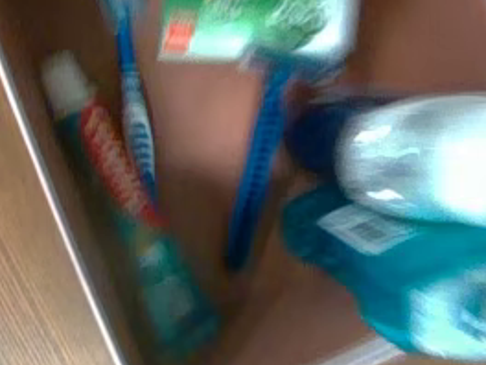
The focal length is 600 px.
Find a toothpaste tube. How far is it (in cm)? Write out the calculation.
Location: (185, 325)
Opposite edges: (46, 61), (196, 347)
Apparent size = √((196 - 46)² + (347 - 61)²) = 323 px
Actual size ≈ 14.8 cm
Distance = focal length · actual size / apparent size = 600 · 14.8 / 323 = 27.5 cm
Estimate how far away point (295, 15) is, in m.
0.247
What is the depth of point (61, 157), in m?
0.259
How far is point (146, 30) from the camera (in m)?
0.265
